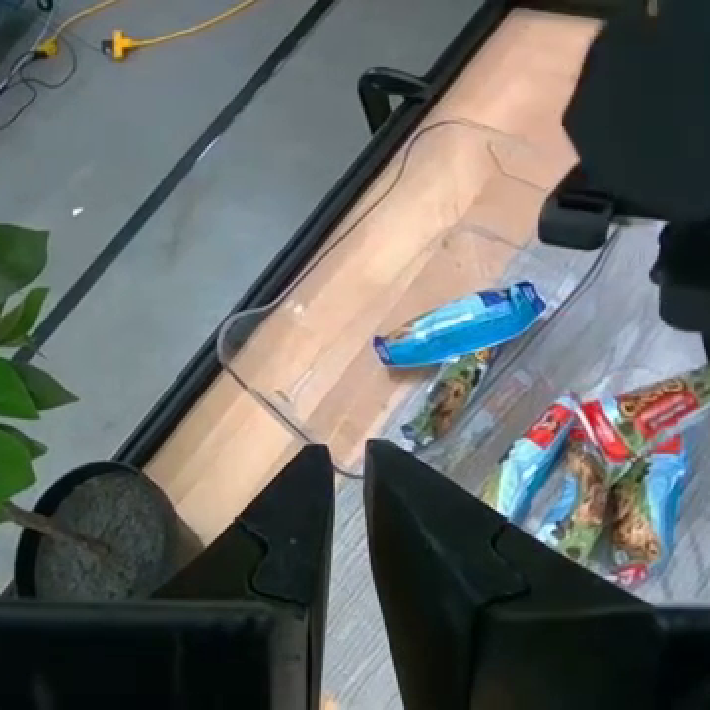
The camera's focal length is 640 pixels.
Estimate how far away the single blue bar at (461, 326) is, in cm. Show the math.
Actual size ≈ 13.0 cm
Edges: (376, 356), (542, 299)
Size in pixels = sqrt((542 - 376)^2 + (356 - 299)^2) = 176 px
Distance = focal length * actual size / size in pixels = 640 * 13.0 / 176 = 47.3 cm
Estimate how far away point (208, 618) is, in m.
0.035
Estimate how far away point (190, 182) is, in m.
2.030
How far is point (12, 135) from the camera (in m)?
2.573
